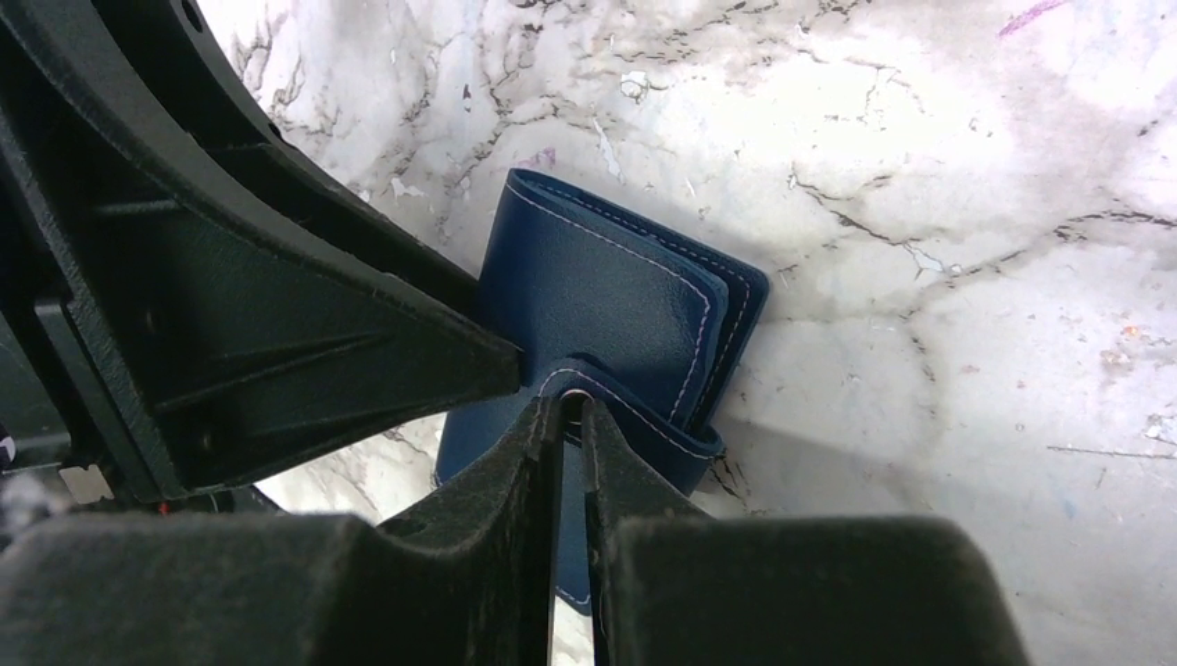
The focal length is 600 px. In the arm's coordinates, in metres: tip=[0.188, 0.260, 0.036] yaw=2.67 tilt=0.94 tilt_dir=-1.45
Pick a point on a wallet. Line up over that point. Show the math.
Wallet: pixel (626, 308)
Spot straight below the gripper: (627, 393)
Gap right in the picture ≈ 0.012 m
Gap up in the picture ≈ 0.026 m
Picture right, in the arm's axes = (cos(yaw), sin(yaw)) = (cos(2.67), sin(2.67)) = (-0.891, 0.454)
Picture up, in the arm's axes = (-sin(yaw), cos(yaw)) = (-0.454, -0.891)
Move = gap right × picture right + gap up × picture up = 0.012 × (-0.891, 0.454) + 0.026 × (-0.454, -0.891) = (-0.022, -0.018) m
New position = tip + move = (0.188, 0.260) + (-0.022, -0.018) = (0.166, 0.242) m
Length of the move = √((-0.022)² + (-0.018)²) = 0.028 m
Lined up already (within 0.02 m)? 0.028 ≥ 0.02, so no
